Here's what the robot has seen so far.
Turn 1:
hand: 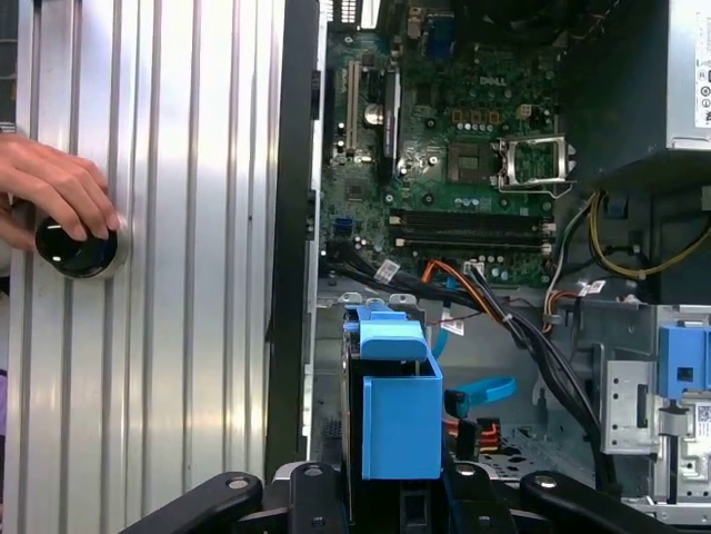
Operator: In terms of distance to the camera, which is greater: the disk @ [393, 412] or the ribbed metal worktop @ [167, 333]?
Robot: Measured from the camera, the farther of the disk @ [393, 412] and the ribbed metal worktop @ [167, 333] is the ribbed metal worktop.
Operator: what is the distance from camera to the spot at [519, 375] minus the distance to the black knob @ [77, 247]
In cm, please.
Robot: Depth-wise, the spot at [519, 375] exceeds the black knob @ [77, 247] by 6.1cm.
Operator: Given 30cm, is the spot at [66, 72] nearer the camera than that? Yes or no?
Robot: no
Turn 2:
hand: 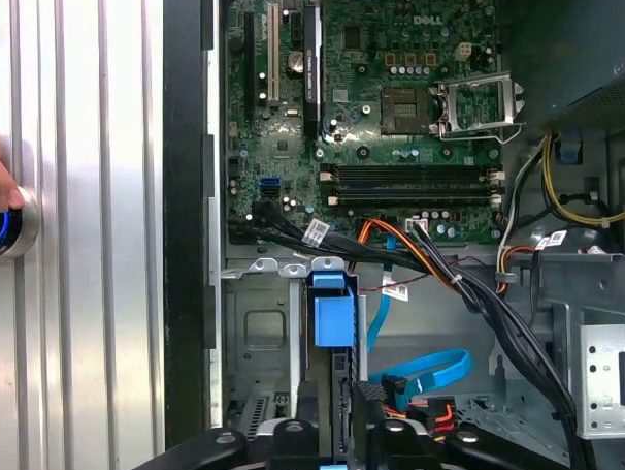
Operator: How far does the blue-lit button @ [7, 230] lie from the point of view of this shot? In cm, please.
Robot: The blue-lit button @ [7, 230] appears at a camera distance of 34.3cm.
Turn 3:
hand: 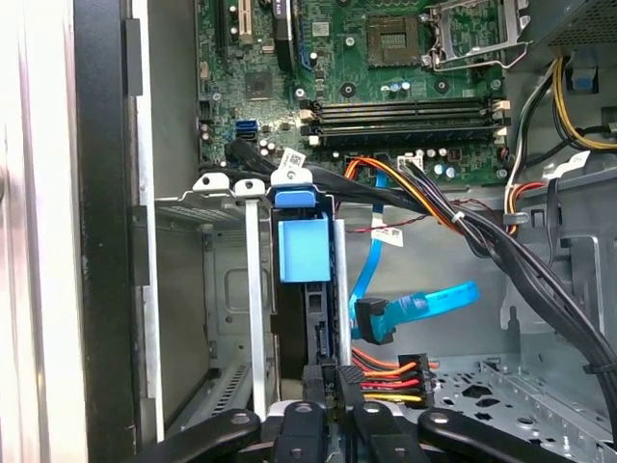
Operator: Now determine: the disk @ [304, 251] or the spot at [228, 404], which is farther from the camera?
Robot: Of the disk @ [304, 251] and the spot at [228, 404], the one with the larger depth is the spot at [228, 404].
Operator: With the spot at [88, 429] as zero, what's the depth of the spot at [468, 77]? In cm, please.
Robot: The front-to-back separation from the spot at [88, 429] back to the spot at [468, 77] is 16.0cm.
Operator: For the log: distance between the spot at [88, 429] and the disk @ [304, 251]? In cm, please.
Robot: The real-world distance between the spot at [88, 429] and the disk @ [304, 251] is approximately 10.7cm.
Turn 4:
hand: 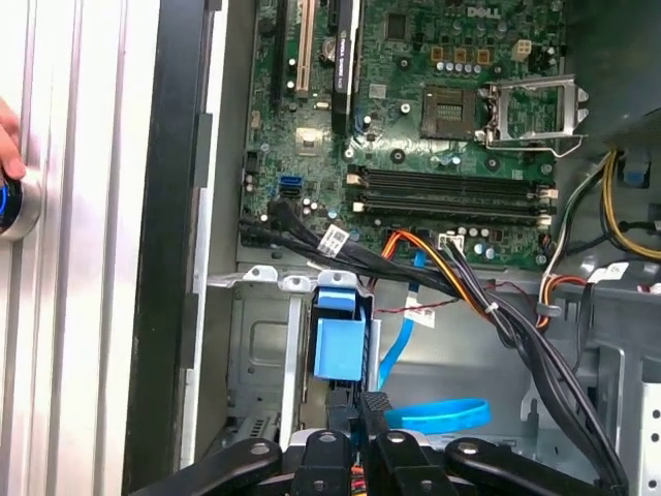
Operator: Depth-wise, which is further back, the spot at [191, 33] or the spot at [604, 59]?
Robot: For the spot at [191, 33] versus the spot at [604, 59], the deeper object is the spot at [604, 59].
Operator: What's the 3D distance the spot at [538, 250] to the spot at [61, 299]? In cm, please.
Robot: The direct distance between the spot at [538, 250] and the spot at [61, 299] works out to 39.5cm.
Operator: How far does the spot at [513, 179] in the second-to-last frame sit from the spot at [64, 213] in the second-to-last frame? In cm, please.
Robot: The straight-line distance between the spot at [64, 213] in the second-to-last frame and the spot at [513, 179] in the second-to-last frame is 36.7cm.
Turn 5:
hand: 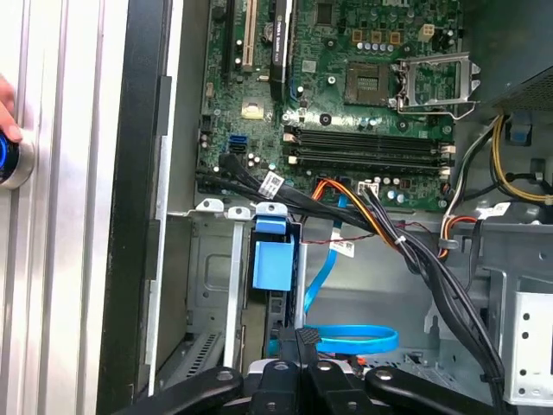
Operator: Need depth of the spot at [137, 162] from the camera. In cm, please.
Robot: Looking through the camera, the spot at [137, 162] is about 17.4cm away.
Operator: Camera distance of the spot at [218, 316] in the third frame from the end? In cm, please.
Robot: From where the picture was taken, the spot at [218, 316] in the third frame from the end is about 31.4cm away.
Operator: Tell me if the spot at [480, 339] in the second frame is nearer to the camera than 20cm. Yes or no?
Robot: no
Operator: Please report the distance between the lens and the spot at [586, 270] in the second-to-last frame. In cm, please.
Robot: The distance from the camera to the spot at [586, 270] in the second-to-last frame is 32.7cm.
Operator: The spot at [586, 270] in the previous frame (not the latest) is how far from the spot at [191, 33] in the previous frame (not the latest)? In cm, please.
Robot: The spot at [586, 270] in the previous frame (not the latest) lies at a distance from the spot at [191, 33] in the previous frame (not the latest) of about 32.5cm.
